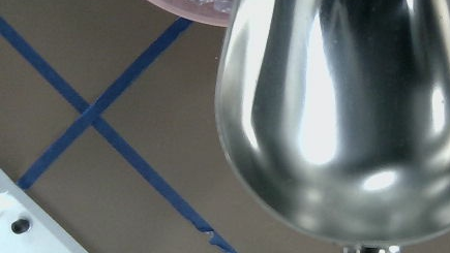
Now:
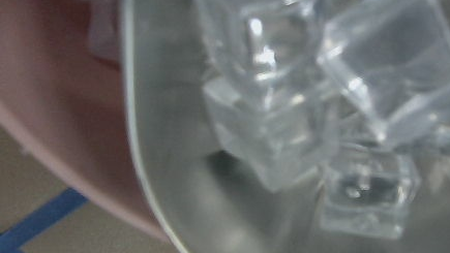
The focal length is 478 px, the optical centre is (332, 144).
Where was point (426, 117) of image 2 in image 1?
out of view
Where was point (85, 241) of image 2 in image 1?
[139, 105]
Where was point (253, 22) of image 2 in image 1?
out of view
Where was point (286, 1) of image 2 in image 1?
out of view
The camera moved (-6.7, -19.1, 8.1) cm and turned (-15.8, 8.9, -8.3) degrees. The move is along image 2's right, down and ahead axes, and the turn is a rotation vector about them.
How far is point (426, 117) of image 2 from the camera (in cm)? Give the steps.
Same point in image 1: out of view, so can't triangulate
Depth ≈ 11.0 cm
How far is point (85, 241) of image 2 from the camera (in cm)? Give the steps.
Same point in image 1: (139, 105)
Lens distortion: small
Without the rotation = (139, 105) rotated by (15.8, -8.9, 8.3) degrees = (46, -83)
Disparity in y = -83 - 241 = -324 px
Pixels from centre = -83 - 144 = -227 px
Depth = (focal length * move down - pixels from centre * move ahead) / disparity = (478 * (-19.1) - (-227) * 8.1) / (-324) = (-9129.8 - (-1838.7)) / (-324) = -7291.1 / (-324) = 22.5 cm
